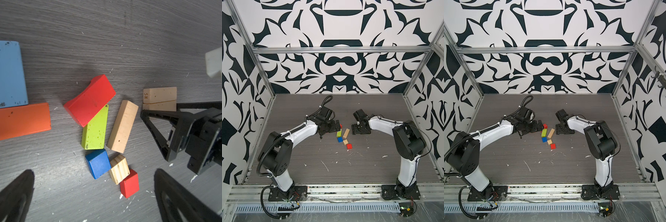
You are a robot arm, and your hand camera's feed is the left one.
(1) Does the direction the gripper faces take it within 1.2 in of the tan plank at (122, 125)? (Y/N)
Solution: N.
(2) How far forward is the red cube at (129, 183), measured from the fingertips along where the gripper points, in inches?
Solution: Looks like 2.6 in.
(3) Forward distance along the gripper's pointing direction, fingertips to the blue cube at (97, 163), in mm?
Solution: About 61 mm along the axis.
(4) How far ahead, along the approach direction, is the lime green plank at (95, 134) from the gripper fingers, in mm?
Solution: Close to 74 mm.
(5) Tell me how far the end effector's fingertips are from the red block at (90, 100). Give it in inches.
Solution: Around 3.1 in, I'd say.
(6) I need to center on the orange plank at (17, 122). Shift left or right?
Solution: Left for the orange plank at (17, 122).
